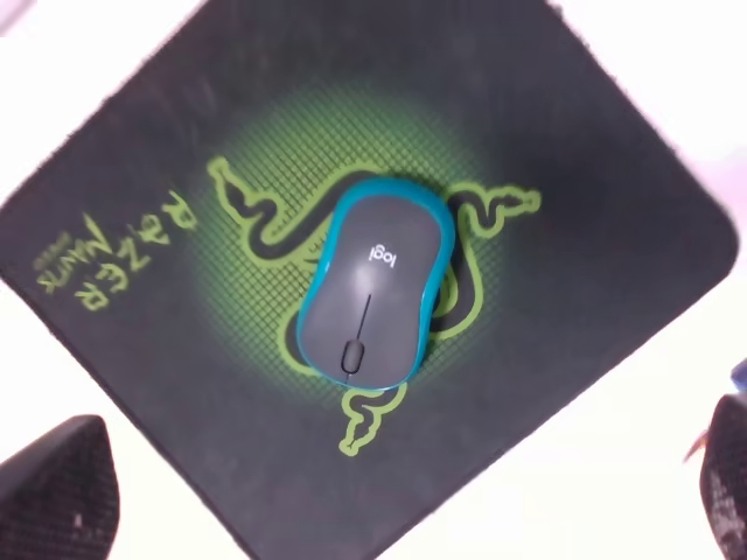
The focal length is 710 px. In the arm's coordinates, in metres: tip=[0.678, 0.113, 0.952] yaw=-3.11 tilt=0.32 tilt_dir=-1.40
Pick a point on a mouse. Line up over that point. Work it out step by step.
Mouse: pixel (367, 306)
Where the gripper would land: (405, 317)
Gap right in the picture ≈ -0.016 m
Gap up in the picture ≈ 0.005 m
Picture right, in the arm's axes = (cos(yaw), sin(yaw)) = (cos(-3.11), sin(-3.11)) = (-1.000, -0.032)
Picture up, in the arm's axes = (-sin(yaw), cos(yaw)) = (0.032, -1.000)
Move = gap right · picture right + gap up · picture up = -0.016 · (-1.000, -0.032) + 0.005 · (0.032, -1.000) = (0.016, -0.004) m
Target = tip + move = (0.678, 0.113) + (0.016, -0.004) = (0.694, 0.109) m
Distance to move = √(0.016² + (-0.004)²) = 0.016 m
Lined up before moving (within 0.02 m)? 0.016 < 0.02, so yes
